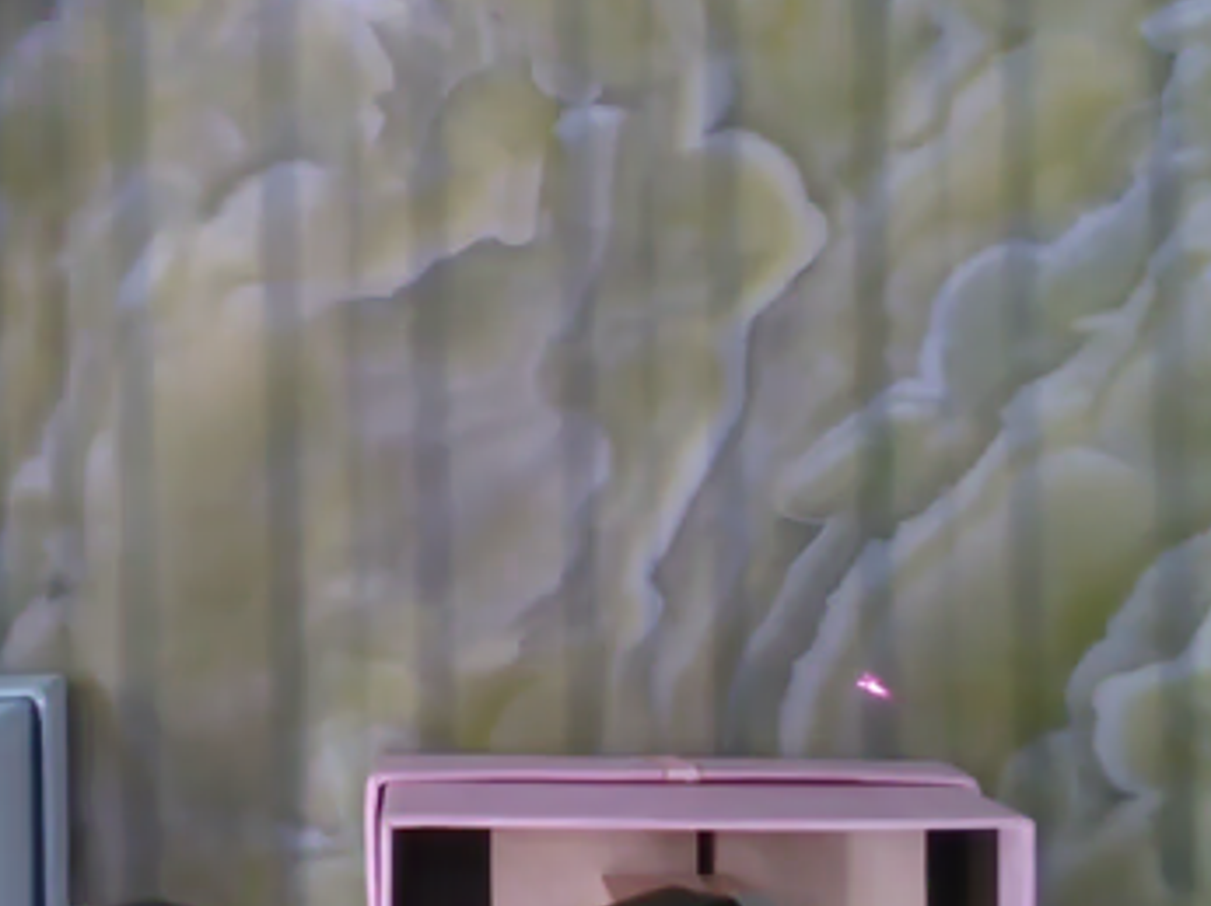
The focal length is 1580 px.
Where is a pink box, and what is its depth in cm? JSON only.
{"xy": [509, 837], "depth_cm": 36.6}
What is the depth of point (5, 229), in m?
0.422
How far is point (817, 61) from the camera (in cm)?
42.6
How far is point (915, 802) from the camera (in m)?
0.376
